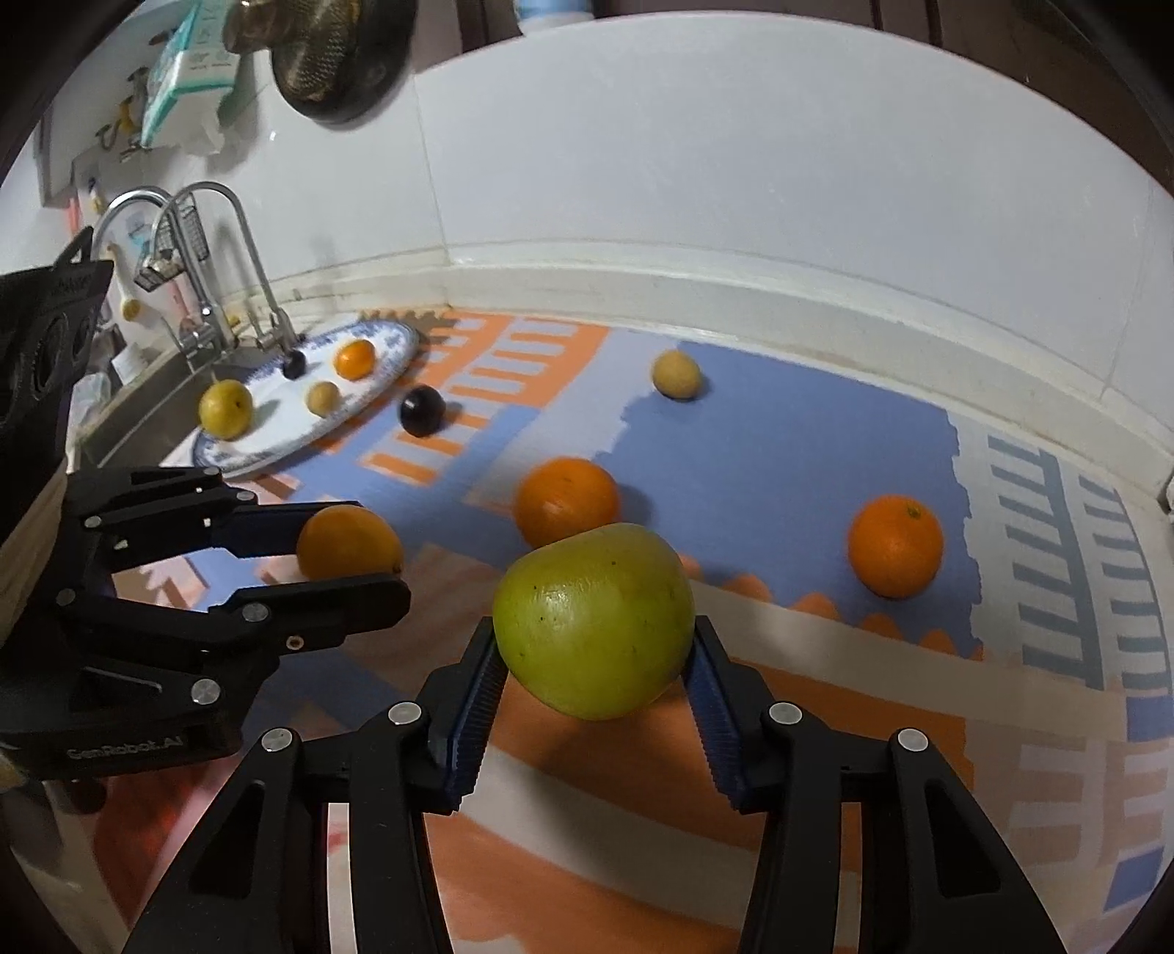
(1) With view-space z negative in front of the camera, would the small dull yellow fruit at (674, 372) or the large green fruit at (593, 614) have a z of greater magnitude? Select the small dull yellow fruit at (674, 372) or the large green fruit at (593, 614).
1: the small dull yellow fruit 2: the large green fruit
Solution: 1
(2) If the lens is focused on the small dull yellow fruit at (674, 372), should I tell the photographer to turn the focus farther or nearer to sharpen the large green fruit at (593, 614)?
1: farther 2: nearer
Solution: 2
